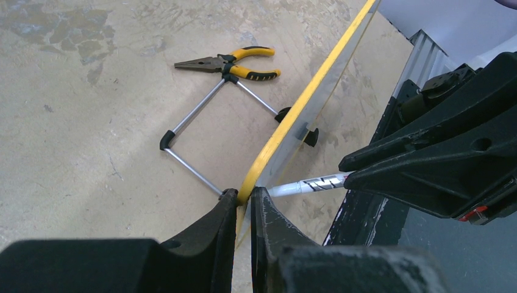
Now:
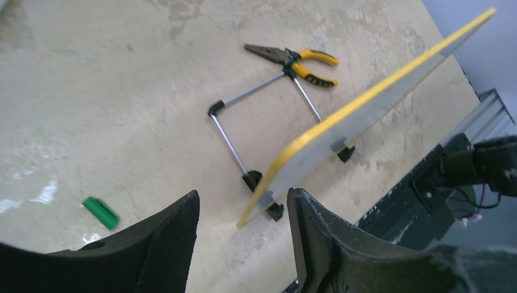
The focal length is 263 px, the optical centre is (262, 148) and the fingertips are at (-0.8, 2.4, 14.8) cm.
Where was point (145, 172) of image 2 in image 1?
[115, 234]
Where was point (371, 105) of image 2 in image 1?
[320, 87]
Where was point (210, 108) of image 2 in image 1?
[160, 143]
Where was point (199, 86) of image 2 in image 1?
[141, 123]
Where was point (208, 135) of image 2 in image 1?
[169, 170]
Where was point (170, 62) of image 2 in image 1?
[100, 109]
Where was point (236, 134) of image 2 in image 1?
[197, 158]
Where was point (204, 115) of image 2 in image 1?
[157, 151]
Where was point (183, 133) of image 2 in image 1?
[142, 178]
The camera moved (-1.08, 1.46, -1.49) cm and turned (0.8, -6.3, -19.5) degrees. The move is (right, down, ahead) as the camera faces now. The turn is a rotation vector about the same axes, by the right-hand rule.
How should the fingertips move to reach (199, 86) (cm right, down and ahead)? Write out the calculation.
Same point in image 1: (141, 123)
Lens distortion: small
Corrected for the turn = (141, 123) rotated by (-0.8, 6.3, 19.5) degrees = (188, 95)
Parallax in x = 188 - 199 = -11 px
Pixels from centre = 188 - 262 = -74 px
Depth = (focal length * move right - pixels from centre * move ahead) / parallax = (263 * (-1.08) - (-74) * (-1.49)) / (-11) = (-284.04 - 110.26) / (-11) = -394.3 / (-11) = 35.8 cm
Right of the camera = (x - centre x) * depth / focal length = (199 - 262) * 35.8 / 263 = -8.6 cm
Down from the camera = (y - centre y) * depth / focal length = (86 - 148) * 35.8 / 263 = -8.4 cm
Offset = (right, down, depth) - fingertips = (-8.6, -8.4, 35.8) - (-0.8, 2.4, 14.8) = (-7.8, -10.8, 21.0) cm
If I closed now, would that point be between the fingertips? no
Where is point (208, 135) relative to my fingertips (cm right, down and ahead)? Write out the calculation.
Same point in image 1: (169, 170)
Lens distortion: small
Corrected for the turn = (169, 170) rotated by (-0.8, 6.3, 19.5) degrees = (197, 146)
Parallax in x = 197 - 208 = -11 px
Pixels from centre = 197 - 262 = -65 px
Depth = (focal length * move right - pixels from centre * move ahead) / parallax = (263 * (-1.08) - (-65) * (-1.49)) / (-11) = (-284.04 - 96.85) / (-11) = -380.89 / (-11) = 34.6 cm
Right of the camera = (x - centre x) * depth / focal length = (208 - 262) * 34.6 / 263 = -7.1 cm
Down from the camera = (y - centre y) * depth / focal length = (135 - 148) * 34.6 / 263 = -1.7 cm
Offset = (right, down, depth) - fingertips = (-7.1, -1.7, 34.6) - (-0.8, 2.4, 14.8) = (-6.3, -4.1, 19.8) cm
If I closed now, would that point be between the fingertips? no
